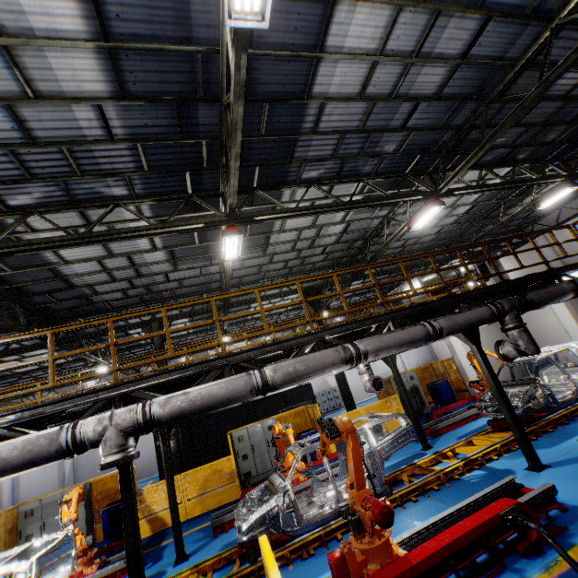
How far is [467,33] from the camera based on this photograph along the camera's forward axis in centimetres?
652

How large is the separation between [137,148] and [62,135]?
1.38 m

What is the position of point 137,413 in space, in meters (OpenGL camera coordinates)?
(-2.48, -2.04, -4.86)

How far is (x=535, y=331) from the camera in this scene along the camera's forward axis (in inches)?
597

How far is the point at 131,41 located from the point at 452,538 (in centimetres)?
912

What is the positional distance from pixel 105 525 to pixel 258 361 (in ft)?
30.0

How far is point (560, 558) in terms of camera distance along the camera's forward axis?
13.3 feet

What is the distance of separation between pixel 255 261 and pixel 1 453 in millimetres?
10712

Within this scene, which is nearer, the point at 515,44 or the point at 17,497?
the point at 515,44

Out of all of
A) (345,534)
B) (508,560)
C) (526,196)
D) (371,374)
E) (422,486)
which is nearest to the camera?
(508,560)

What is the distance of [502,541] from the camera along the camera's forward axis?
4.60 meters

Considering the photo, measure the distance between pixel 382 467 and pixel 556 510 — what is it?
3.04m

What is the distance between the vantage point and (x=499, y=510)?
4.46m

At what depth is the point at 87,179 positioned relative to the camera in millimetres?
7036

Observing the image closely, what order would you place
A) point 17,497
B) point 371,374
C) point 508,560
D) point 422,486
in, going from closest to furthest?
point 508,560 → point 422,486 → point 371,374 → point 17,497

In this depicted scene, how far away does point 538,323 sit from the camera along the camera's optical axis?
14.9 m

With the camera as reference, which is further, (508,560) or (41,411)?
(41,411)

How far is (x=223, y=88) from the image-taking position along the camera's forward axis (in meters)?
5.90

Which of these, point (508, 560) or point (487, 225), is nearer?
point (508, 560)

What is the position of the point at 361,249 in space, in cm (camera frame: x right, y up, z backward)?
(399, 218, -1614)

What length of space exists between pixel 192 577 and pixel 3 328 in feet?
42.5

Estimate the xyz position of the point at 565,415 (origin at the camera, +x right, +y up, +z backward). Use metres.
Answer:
(8.11, -3.70, -8.64)

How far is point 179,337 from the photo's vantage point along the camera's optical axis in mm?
22322
